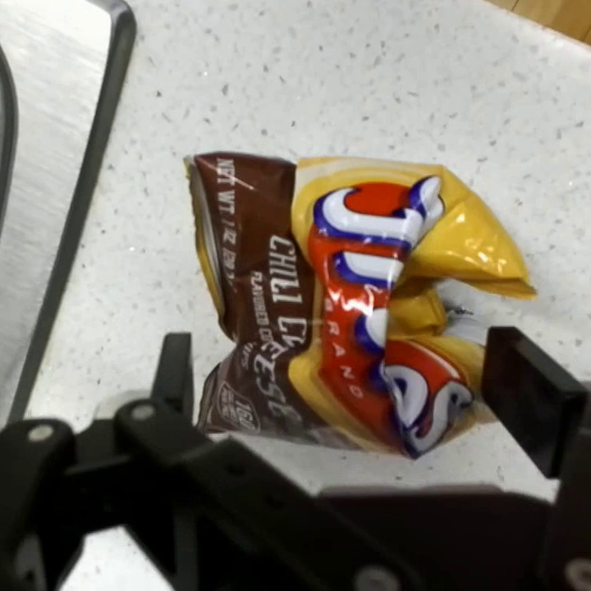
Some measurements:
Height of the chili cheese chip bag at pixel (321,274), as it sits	2.6 in.
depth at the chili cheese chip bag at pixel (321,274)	6.3 in.
